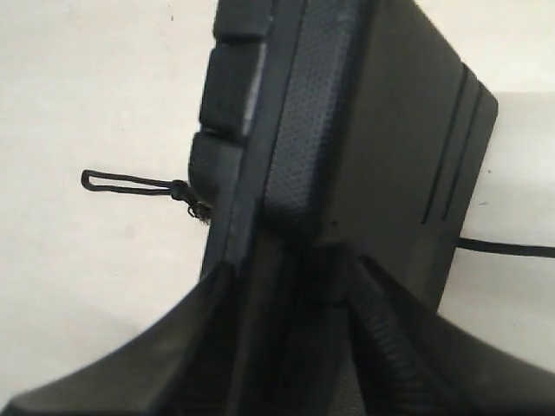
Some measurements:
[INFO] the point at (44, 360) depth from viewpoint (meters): 0.521
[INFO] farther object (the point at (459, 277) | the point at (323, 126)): point at (459, 277)
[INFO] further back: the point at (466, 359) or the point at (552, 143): point at (552, 143)
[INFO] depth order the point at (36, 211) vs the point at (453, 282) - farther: point at (36, 211)
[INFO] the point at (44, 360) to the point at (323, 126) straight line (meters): 0.553
